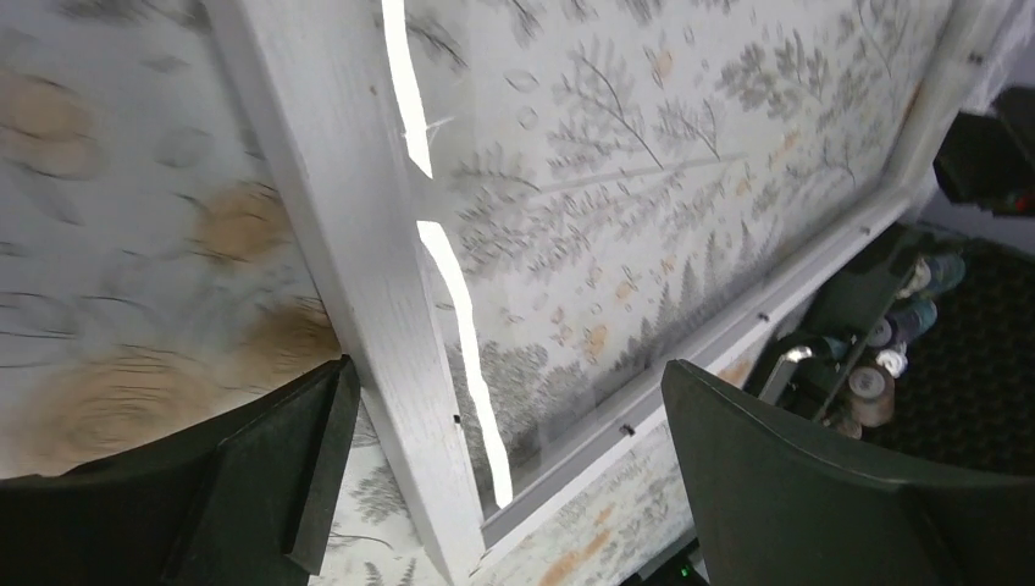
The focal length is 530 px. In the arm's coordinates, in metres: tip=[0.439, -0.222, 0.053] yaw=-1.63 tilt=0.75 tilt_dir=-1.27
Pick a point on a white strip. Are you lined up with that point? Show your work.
White strip: at (432, 235)
Spot straight below the gripper: (441, 307)
Error right in the picture ≈ -0.001 m
Error up in the picture ≈ 0.027 m
Picture right, in the arm's axes = (cos(yaw), sin(yaw)) = (cos(-1.63), sin(-1.63)) = (-0.059, -0.998)
Picture up, in the arm's axes = (-sin(yaw), cos(yaw)) = (0.998, -0.059)
Move = error right × picture right + error up × picture up = -0.001 × (-0.059, -0.998) + 0.027 × (0.998, -0.059) = (0.027, -0.001) m
Target = tip + move = (0.439, -0.222) + (0.027, -0.001) = (0.466, -0.223) m
Length of the move = √(0.027² + (-0.001)²) = 0.027 m
Lined up (within 0.02 m)? 0.027 ≥ 0.02, so no
